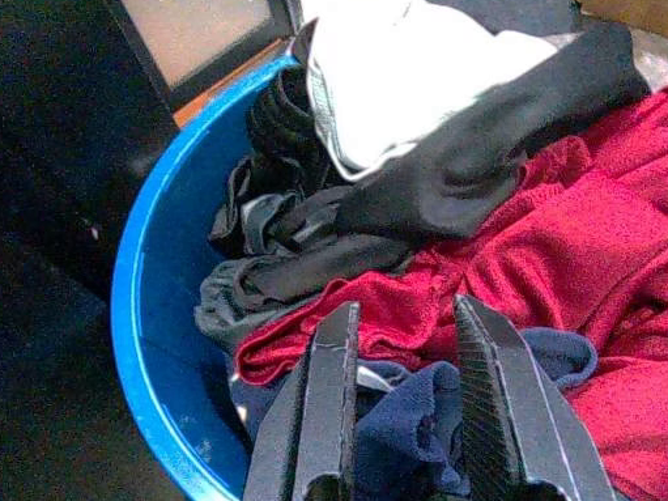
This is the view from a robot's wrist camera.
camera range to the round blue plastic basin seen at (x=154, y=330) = 29.6 centimeters
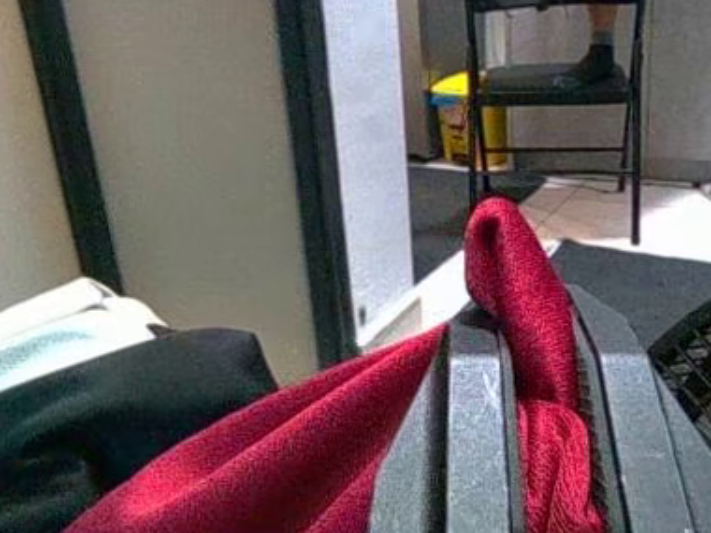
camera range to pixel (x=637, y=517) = 6.8 centimeters
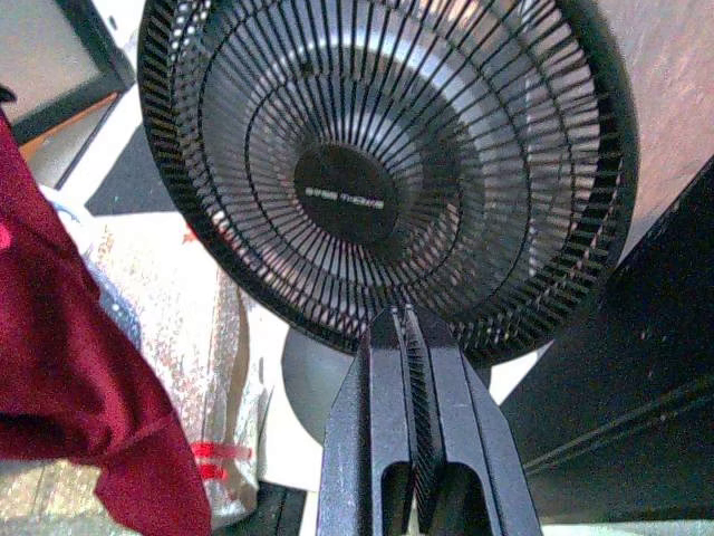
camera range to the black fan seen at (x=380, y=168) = 28.9 centimeters
